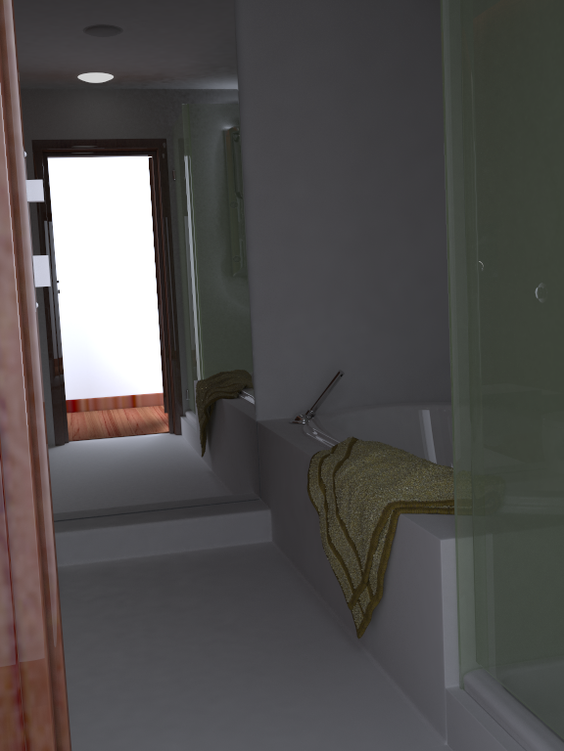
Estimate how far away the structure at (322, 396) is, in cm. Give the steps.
Endpoints: (342, 371), (293, 423)
Actual size ≈ 28.5 cm
Apparent size = √((342 - 293)² + (423 - 371)²) = 71 px
Focal length ≈ 870 px
Depth = focal length · actual size / apparent size = 870 · 28.5 / 71 = 349.2 cm
